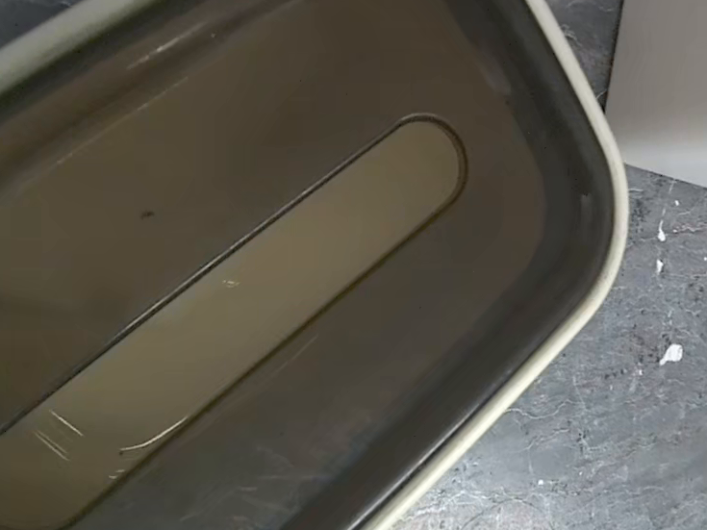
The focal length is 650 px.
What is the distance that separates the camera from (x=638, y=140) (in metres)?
0.22

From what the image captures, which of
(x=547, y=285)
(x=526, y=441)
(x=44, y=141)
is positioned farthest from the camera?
(x=526, y=441)

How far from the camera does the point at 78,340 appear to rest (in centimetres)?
15.1

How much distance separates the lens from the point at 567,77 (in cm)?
16.4

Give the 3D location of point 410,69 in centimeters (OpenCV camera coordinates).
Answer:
(1.5, -4.4, 15.9)

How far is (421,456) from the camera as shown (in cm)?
16.3

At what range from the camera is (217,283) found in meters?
0.16

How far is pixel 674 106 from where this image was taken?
196 mm

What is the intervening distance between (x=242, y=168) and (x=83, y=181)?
0.03m

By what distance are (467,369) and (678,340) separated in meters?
0.14

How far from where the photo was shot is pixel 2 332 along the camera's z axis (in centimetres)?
14.8

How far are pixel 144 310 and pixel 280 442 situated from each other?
0.04 m

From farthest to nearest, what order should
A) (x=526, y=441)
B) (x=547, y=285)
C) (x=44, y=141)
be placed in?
(x=526, y=441), (x=547, y=285), (x=44, y=141)

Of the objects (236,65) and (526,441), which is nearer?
(236,65)

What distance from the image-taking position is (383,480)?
163mm

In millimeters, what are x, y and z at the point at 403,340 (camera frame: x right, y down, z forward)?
(13, 17, 163)

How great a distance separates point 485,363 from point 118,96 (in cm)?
9.5

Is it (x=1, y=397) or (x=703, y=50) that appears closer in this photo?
(x=1, y=397)

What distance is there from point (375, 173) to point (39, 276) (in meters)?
0.07

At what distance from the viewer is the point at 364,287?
16.1 centimetres

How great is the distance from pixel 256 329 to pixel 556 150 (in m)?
0.09

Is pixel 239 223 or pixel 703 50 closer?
pixel 239 223

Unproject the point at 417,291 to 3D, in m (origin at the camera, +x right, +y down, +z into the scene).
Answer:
(0.017, 0.006, 0.163)
